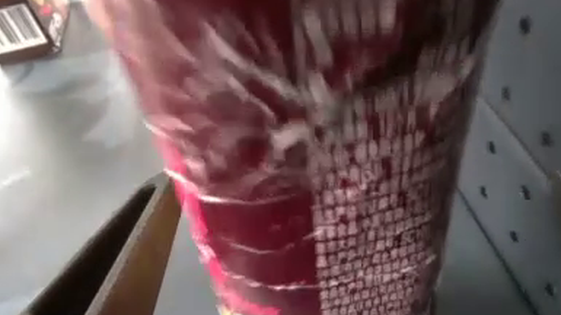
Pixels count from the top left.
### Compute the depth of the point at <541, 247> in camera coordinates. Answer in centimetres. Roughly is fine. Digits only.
18

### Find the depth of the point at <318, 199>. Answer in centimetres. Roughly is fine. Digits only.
7

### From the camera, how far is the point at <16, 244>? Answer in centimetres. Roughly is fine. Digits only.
26

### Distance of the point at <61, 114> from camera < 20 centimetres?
No

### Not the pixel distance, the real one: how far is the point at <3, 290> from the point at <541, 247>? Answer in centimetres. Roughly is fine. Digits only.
24

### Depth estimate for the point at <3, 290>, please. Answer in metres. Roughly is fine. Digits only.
0.24

